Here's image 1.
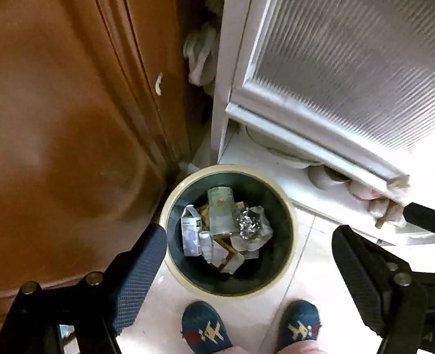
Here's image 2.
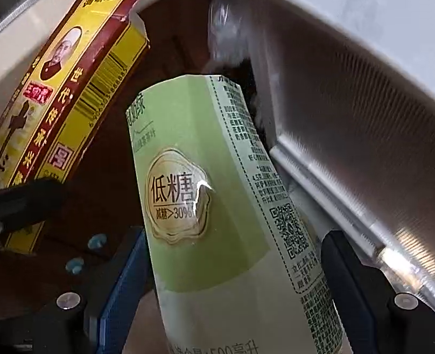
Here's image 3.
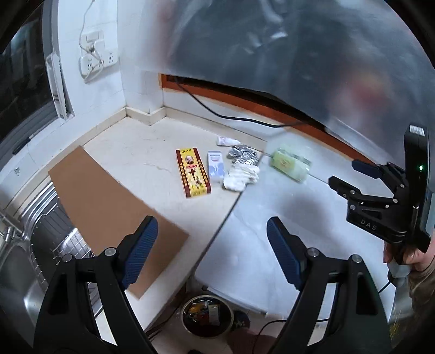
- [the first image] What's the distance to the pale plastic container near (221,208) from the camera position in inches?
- 23.0 in
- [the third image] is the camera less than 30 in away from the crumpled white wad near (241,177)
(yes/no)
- yes
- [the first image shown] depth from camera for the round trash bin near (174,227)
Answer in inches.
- 22.0 in
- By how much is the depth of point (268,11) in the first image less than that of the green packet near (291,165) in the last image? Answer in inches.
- 9.6 in
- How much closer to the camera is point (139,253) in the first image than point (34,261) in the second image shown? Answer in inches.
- 13.6 in
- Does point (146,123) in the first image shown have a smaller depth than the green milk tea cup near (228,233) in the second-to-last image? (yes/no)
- no
